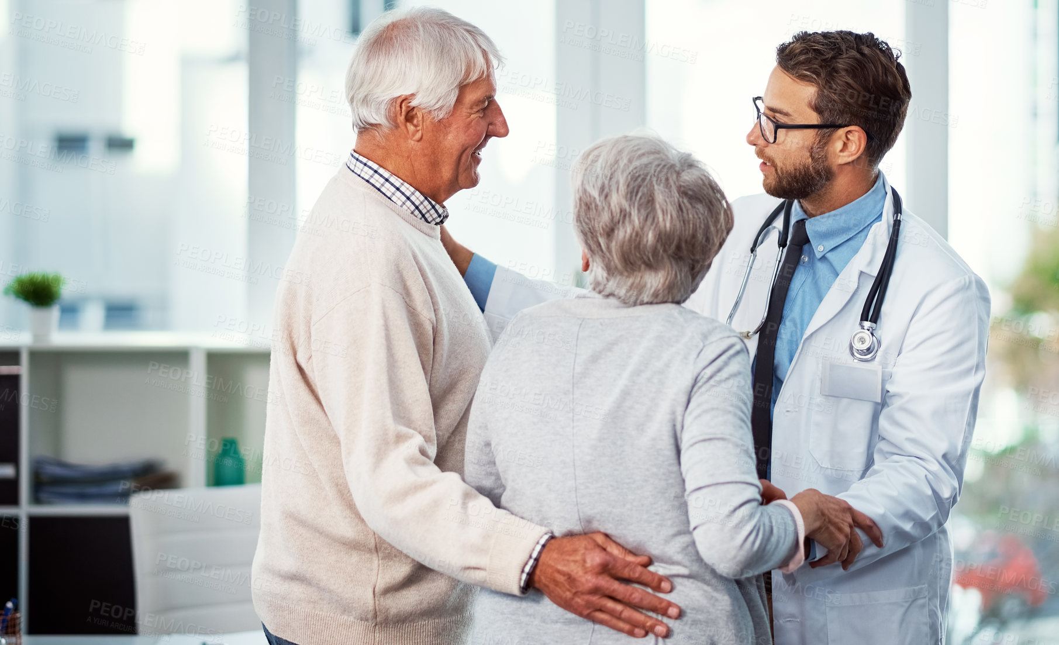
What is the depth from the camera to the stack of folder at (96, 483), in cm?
467.1
